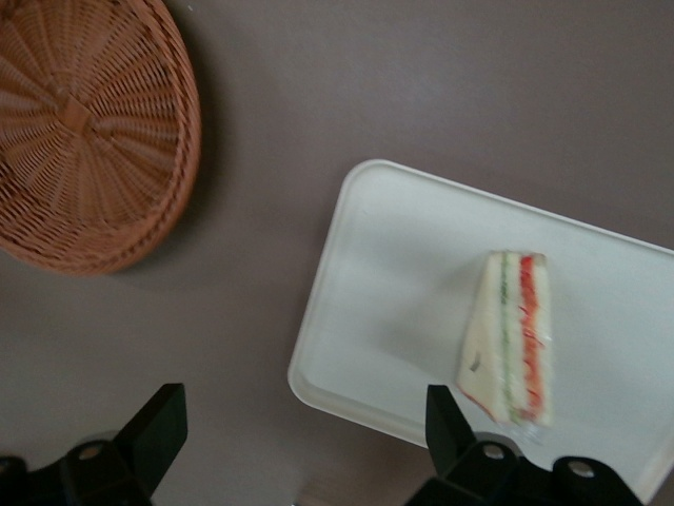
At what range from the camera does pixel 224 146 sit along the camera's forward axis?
0.387 meters

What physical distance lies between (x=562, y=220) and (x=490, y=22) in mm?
174

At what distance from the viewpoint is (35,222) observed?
0.416 metres

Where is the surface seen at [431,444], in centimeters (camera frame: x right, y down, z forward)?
(3.1, 6.3, 13.7)

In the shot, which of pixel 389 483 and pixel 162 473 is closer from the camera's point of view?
pixel 162 473

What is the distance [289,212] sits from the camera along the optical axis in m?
0.393

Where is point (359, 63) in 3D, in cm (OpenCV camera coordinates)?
(1.7, -16.7, 34.9)

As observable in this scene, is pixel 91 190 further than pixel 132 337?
No

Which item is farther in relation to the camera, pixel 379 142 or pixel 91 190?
pixel 91 190

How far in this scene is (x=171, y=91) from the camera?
36.9cm

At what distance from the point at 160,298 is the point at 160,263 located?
0.041 metres

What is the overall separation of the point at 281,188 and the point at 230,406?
0.842 feet

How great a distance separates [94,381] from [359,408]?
1.058 ft

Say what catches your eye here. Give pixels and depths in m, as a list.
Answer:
- reddish-brown basket [84, 127]: 0.396 m
- sandwich [511, 337]: 0.321 m
- cream tray [400, 295]: 0.395 m

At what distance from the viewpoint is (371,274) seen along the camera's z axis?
0.395 meters

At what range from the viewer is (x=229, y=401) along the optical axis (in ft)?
1.518

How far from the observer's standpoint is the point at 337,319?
41.3 centimetres

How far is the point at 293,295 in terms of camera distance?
41.5 centimetres
